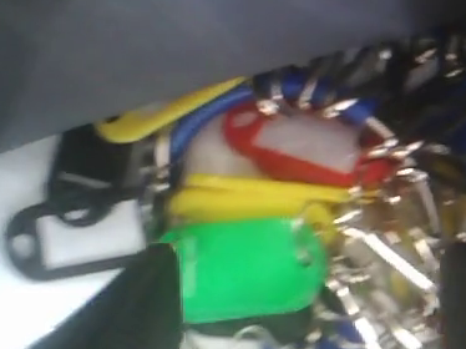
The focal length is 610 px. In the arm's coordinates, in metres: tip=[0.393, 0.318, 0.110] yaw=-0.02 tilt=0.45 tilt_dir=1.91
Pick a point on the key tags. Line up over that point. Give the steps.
Key tags: pixel (249, 267)
Spot straight below the gripper: (332, 268)
Error right in the image: about -0.021 m
Error up in the image: about 0.001 m
Image right, in the arm's axes = (cos(yaw), sin(yaw)) = (cos(-0.02), sin(-0.02)) = (1.000, -0.020)
Image up, in the arm's axes = (-sin(yaw), cos(yaw)) = (0.020, 1.000)
Move = error right * image right + error up * image up = -0.021 * (1.000, -0.020) + 0.001 * (0.020, 1.000) = (-0.021, 0.001) m
Target = tip + move = (0.393, 0.318) + (-0.021, 0.001) = (0.372, 0.319) m
Distance to move = sqrt((-0.021)^2 + 0.001^2) = 0.021 m
Already lined up (within 0.02 m)? 0.021 >= 0.02, so no
